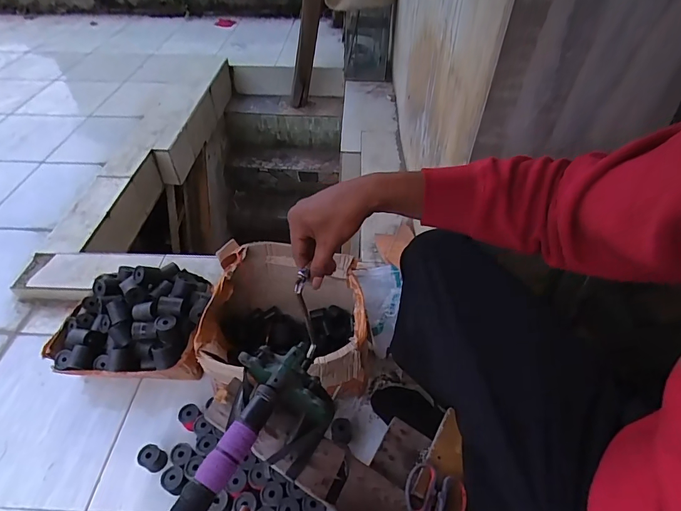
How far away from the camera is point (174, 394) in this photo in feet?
3.302

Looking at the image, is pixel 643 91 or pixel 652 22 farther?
pixel 643 91

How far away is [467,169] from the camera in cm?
46.2

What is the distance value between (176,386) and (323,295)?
17.20 inches

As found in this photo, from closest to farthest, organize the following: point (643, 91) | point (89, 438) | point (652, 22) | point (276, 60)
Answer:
1. point (652, 22)
2. point (643, 91)
3. point (89, 438)
4. point (276, 60)

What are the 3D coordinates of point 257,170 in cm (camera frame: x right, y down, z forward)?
(-50.2, -51.3, 241.7)

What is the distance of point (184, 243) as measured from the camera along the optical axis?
2.068m

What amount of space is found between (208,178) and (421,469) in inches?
75.96

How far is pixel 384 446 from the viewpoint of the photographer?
1.909ft

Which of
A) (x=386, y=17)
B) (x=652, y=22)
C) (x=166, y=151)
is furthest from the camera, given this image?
(x=386, y=17)

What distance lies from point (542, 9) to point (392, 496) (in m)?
0.629

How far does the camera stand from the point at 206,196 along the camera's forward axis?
214.4cm

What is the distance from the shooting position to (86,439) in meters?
0.921

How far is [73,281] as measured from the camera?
1148 mm

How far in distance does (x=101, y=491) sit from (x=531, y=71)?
43.23 inches

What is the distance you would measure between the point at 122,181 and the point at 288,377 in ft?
4.333

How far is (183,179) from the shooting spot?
1869 mm

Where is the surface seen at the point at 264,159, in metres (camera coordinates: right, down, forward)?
(-0.475, -0.600, 2.493)

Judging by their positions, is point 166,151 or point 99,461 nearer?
point 99,461

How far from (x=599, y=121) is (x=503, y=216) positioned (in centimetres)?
23.7

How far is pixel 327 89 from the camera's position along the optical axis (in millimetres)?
2463

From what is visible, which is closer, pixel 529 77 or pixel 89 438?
pixel 529 77

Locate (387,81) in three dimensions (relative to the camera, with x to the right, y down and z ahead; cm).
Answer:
(24.9, -92.9, 213.0)
